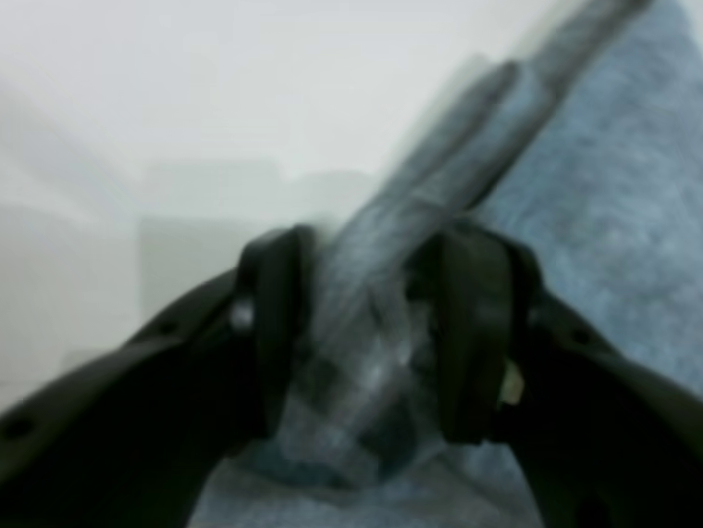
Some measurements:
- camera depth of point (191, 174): 0.130m
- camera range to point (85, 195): 0.128m
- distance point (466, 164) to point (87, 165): 0.092m
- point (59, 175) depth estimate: 0.125m
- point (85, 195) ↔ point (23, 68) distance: 0.030m
